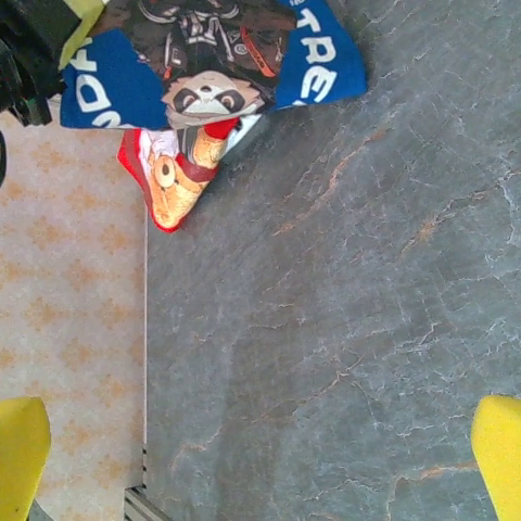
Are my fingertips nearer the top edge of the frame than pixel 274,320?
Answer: no
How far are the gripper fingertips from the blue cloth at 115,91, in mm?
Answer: 310
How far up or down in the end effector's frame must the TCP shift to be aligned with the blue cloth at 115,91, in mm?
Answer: up by 44
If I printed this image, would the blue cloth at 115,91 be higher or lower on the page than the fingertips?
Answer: higher
